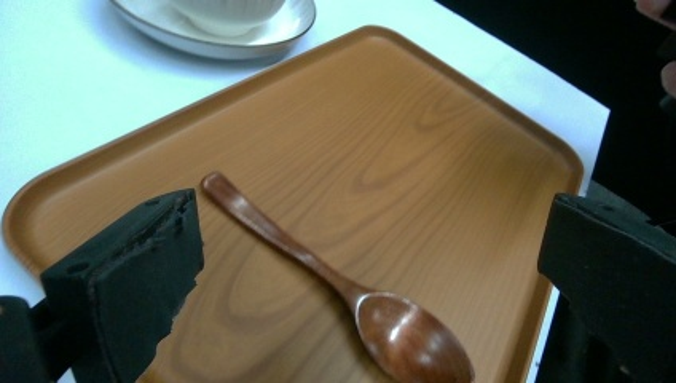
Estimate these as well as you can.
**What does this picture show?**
A wooden spoon lies on a brown wood-grain tray on a white surface, with a white cup and saucer behind it and dark gripper fingers at the sides.

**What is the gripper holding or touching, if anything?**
Nothing; its jaws are open.

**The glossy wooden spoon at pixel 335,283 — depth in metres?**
0.192 metres

